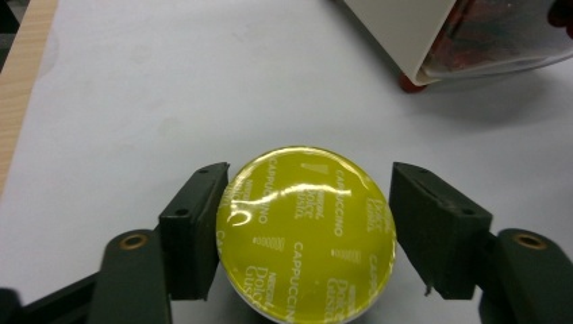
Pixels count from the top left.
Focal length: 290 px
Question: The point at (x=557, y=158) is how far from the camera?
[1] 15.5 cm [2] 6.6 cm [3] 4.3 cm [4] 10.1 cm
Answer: [1]

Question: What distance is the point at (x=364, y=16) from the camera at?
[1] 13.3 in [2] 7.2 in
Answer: [2]

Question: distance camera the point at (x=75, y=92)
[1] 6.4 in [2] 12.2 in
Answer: [1]

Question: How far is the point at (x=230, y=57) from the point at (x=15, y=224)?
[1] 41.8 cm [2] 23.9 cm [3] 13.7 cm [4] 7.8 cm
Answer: [3]

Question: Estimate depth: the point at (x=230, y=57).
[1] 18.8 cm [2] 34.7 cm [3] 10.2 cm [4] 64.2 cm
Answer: [1]

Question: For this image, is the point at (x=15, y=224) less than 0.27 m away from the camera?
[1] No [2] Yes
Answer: [2]

